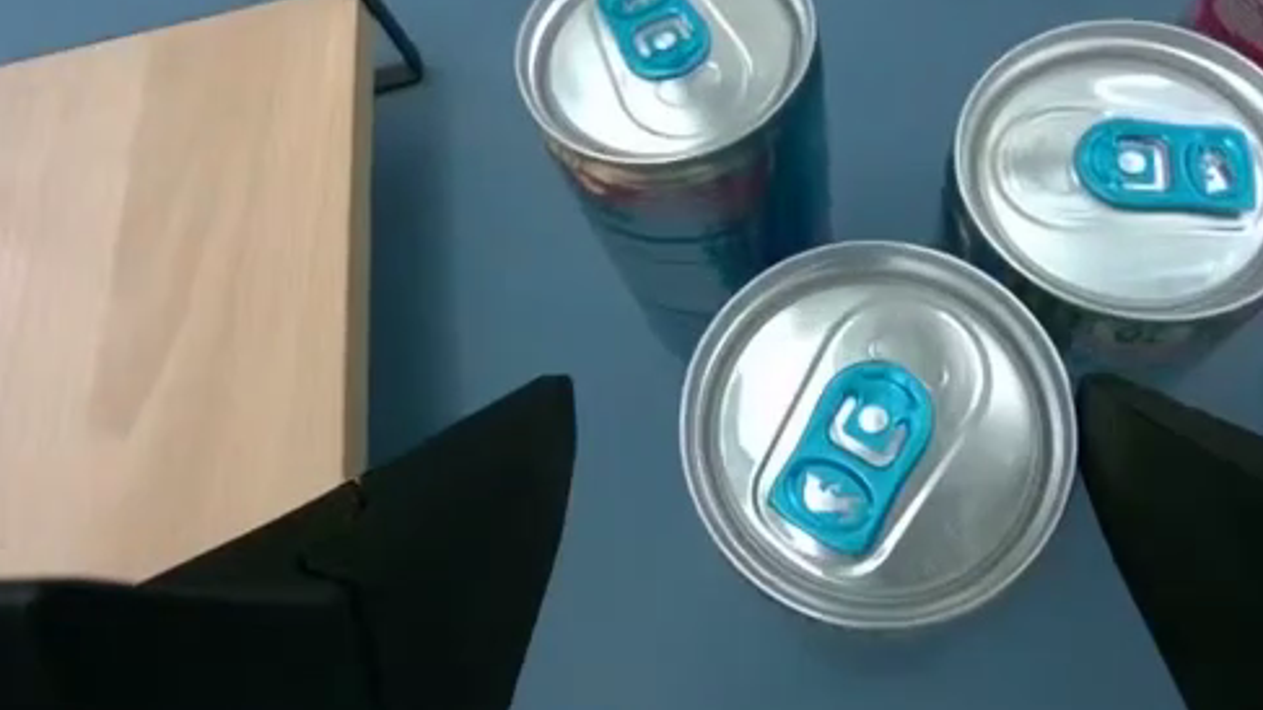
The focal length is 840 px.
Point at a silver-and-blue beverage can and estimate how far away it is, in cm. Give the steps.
Location: (667, 47)
Edges: (573, 190), (819, 51)
Span in the image = √((819 − 573)² + (190 − 51)²) = 283 px
Physical span ≈ 4.9 cm
Depth = focal length × physical span ÷ span in the image = 840 × 4.9 ÷ 283 = 14.5 cm
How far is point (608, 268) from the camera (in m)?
0.273
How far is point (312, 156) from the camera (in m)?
0.252
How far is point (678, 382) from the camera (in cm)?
25.4
